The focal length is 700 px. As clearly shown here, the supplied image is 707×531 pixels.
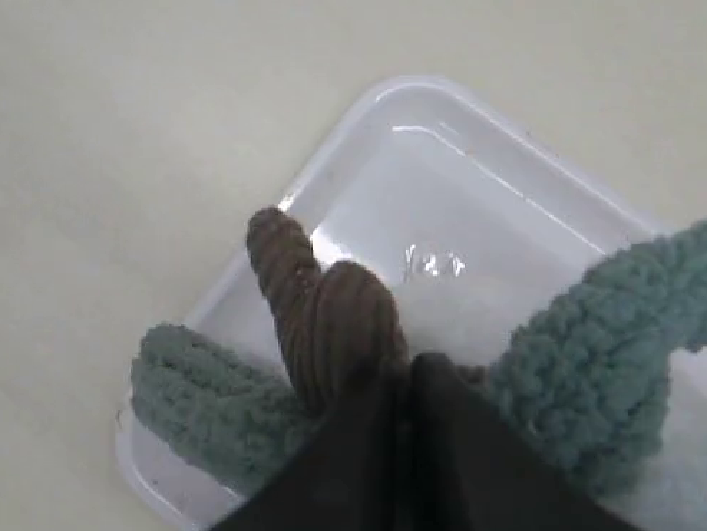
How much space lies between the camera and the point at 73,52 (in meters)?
0.289

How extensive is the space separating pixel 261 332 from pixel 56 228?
0.298ft

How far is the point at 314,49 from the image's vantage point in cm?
28.4

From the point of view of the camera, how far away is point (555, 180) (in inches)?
10.72

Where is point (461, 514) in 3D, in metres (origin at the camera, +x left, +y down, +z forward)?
(-0.011, 0.024, 0.070)

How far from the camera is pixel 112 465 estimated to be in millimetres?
272

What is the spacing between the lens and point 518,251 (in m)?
0.271

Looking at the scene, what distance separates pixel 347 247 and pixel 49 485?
0.142 meters

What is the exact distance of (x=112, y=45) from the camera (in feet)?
0.947

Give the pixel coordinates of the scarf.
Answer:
(591, 360)

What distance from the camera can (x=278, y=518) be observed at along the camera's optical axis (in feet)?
0.231

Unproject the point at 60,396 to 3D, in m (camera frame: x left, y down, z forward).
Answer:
(0.111, 0.050, 0.275)

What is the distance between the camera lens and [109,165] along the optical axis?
0.283 meters

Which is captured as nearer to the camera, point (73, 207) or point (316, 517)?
point (316, 517)

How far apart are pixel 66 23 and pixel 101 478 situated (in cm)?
18.0

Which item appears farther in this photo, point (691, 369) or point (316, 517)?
point (691, 369)

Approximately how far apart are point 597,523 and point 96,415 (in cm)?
24.2
